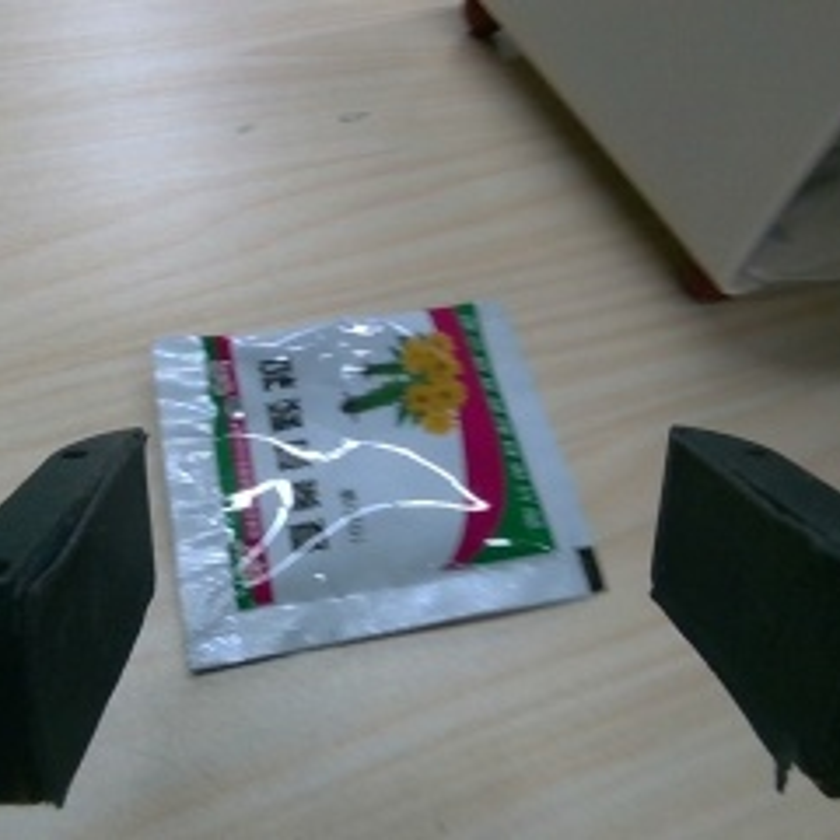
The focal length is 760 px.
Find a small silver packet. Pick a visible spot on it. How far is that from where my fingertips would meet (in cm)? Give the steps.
Where the fingertips would meet: at (411, 470), depth ≈ 11.4 cm
Small silver packet: at (365, 477), depth ≈ 15.5 cm
Ahead = object depth − fingertip depth = 15.5 − 11.4 = 4.1 cm
Right of the fingertips ≈ -0.6 cm
Down from the fingertips ≈ 0.4 cm
Straight-line distance = √(ahead² + right² + down²) = √(4.1² + (-0.6)² + 0.4²) = 4.2 cm
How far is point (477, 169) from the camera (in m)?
0.220
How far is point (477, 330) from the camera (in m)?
0.171
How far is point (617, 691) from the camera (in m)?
0.143
